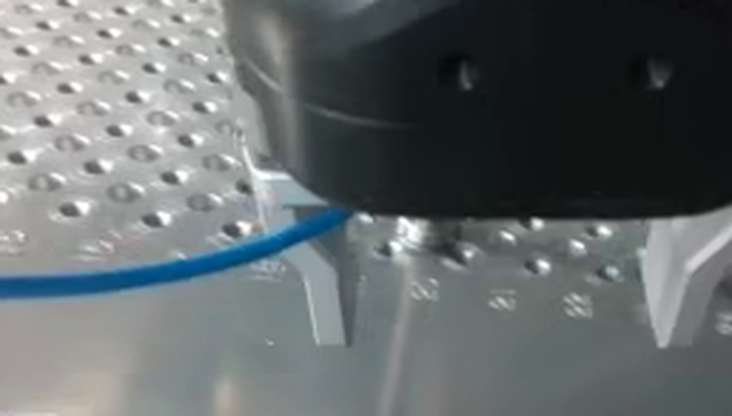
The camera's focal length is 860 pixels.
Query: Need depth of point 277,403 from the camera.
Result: 18.0 centimeters
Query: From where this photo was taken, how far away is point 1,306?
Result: 19.5 centimeters
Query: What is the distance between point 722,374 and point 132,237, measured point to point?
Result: 14.8 centimeters
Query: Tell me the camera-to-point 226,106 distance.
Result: 27.8 centimeters
